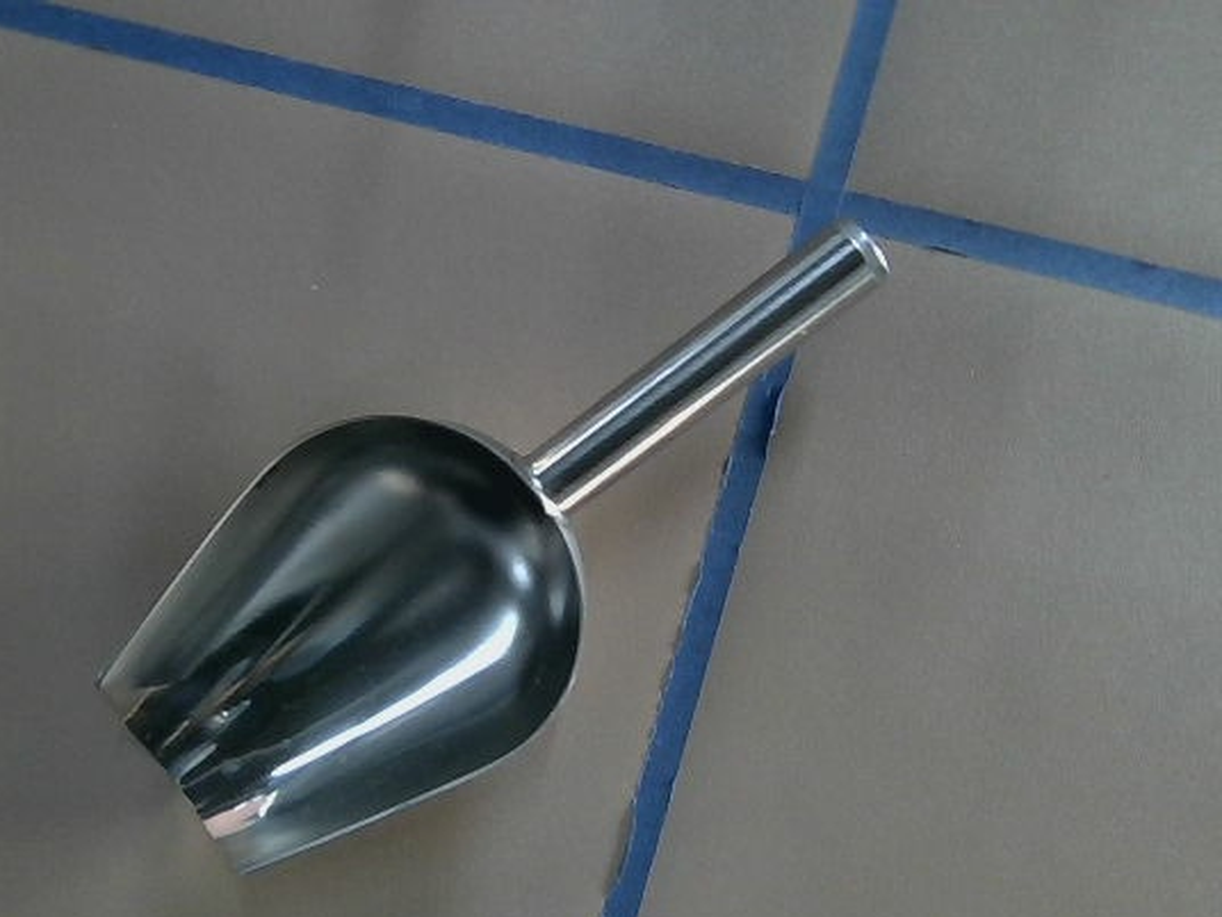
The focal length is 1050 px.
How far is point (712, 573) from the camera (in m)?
0.304
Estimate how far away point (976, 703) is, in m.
0.300
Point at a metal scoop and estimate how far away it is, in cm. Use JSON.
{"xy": [363, 639], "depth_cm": 28.8}
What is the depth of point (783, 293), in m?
0.245
